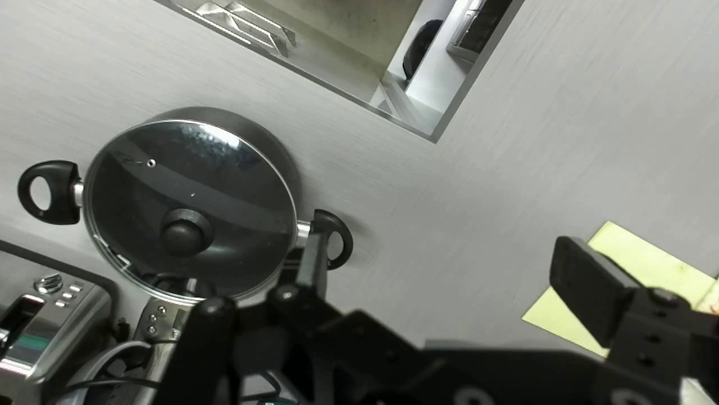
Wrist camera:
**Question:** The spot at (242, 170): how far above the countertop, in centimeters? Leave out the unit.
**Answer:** 10.7

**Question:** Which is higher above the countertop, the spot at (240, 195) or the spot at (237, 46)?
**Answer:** spot at (240, 195)

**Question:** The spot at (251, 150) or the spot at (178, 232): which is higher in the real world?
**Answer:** spot at (178, 232)

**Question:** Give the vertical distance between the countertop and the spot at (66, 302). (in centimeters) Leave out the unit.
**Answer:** 8.1

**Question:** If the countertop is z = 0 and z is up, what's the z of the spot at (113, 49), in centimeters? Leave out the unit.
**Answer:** 0.0

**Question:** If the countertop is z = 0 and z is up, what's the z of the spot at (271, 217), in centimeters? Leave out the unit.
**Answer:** 10.3

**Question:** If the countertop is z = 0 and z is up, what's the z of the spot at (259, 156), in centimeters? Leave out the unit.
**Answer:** 10.6

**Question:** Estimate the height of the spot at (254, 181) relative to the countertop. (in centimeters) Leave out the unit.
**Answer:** 10.5

